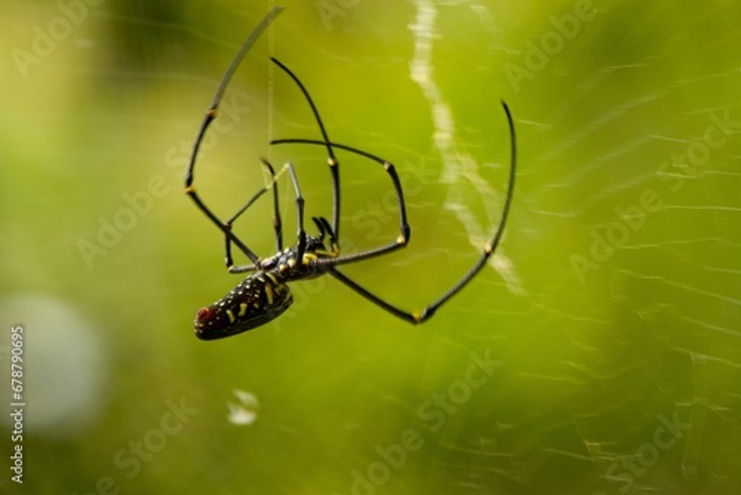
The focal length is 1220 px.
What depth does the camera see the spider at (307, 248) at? Approx. 313 millimeters.
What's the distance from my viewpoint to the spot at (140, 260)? Approx. 470 millimeters.
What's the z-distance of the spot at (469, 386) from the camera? Approx. 423 millimeters.
